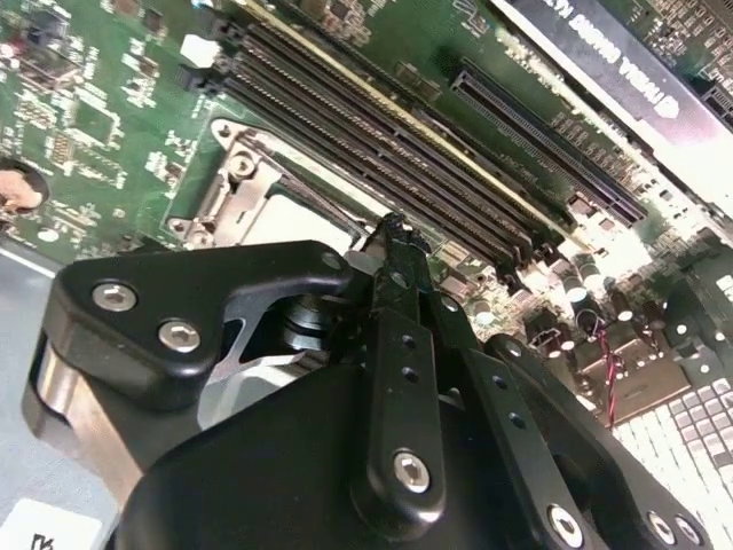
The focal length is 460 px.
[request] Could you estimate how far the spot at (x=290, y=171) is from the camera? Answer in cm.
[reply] 17.9 centimeters
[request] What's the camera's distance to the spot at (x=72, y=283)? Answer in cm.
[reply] 6.9 centimeters
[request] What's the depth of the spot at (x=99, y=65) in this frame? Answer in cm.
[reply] 16.4 centimeters
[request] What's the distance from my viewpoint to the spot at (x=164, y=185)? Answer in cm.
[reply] 19.3 centimeters
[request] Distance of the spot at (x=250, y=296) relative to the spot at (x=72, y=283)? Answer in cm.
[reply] 3.0 centimeters
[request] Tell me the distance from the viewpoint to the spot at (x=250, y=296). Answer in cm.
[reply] 8.9 centimeters
